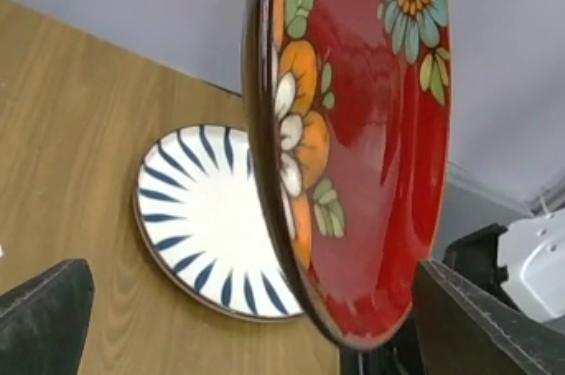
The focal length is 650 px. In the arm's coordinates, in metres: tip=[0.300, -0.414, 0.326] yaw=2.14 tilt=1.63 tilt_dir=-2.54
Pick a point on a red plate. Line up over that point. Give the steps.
Red plate: at (348, 13)
Spot straight below the gripper: (250, 274)
Error right in the picture ≈ 0.015 m
Error up in the picture ≈ 0.081 m
Picture right, in the arm's axes = (cos(yaw), sin(yaw)) = (cos(2.14), sin(2.14)) = (-0.539, 0.842)
Picture up, in the arm's axes = (-sin(yaw), cos(yaw)) = (-0.842, -0.539)
Move = error right · picture right + error up · picture up = 0.015 · (-0.539, 0.842) + 0.081 · (-0.842, -0.539) = (-0.076, -0.031) m
Target = tip + move = (0.300, -0.414) + (-0.076, -0.031) = (0.224, -0.445) m
Length of the move = √((-0.076)² + (-0.031)²) = 0.082 m
Already lined up (within 0.02 m)? 0.082 ≥ 0.02, so no
